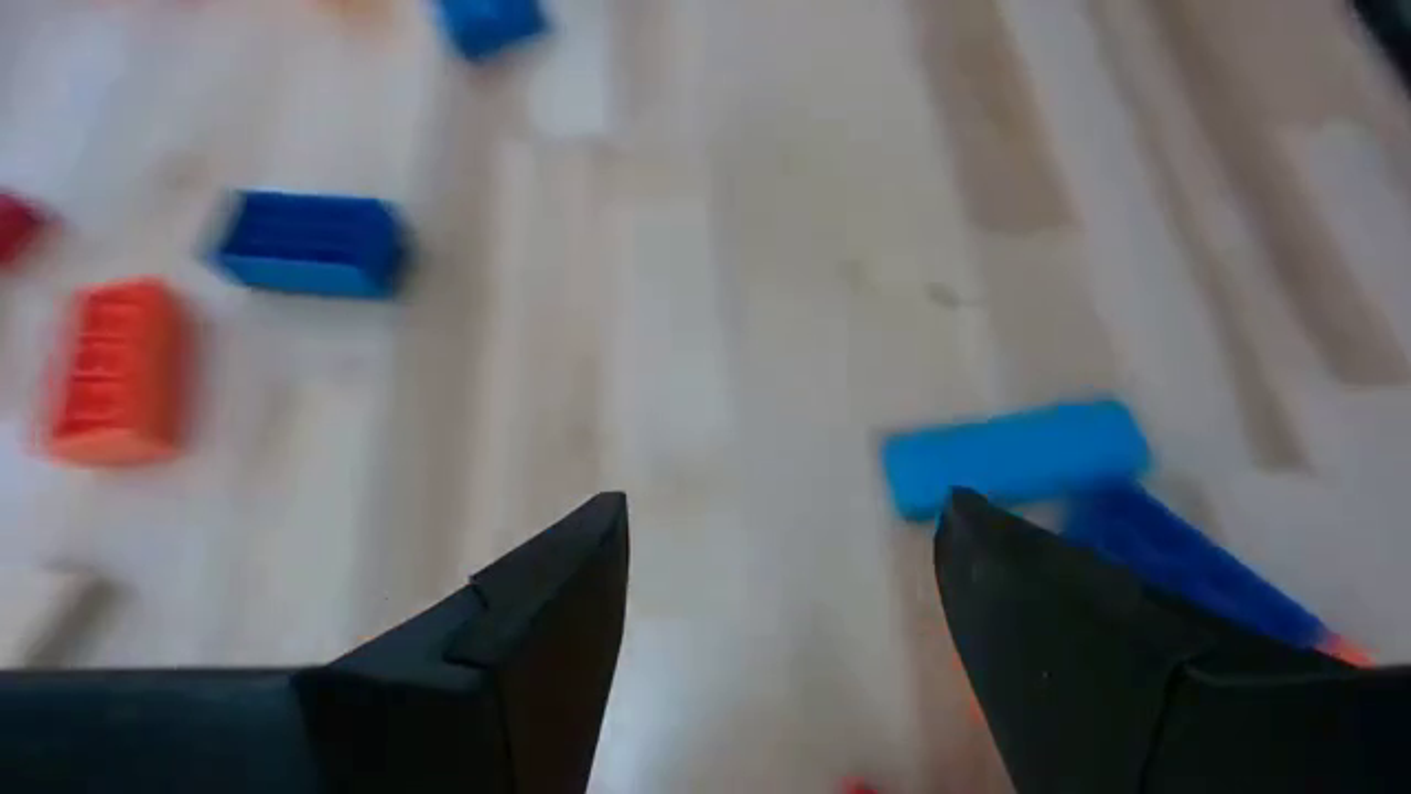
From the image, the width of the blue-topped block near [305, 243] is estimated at 37 millimetres.
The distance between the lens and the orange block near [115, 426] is 231 millimetres.
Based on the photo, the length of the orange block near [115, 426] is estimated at 66 millimetres.
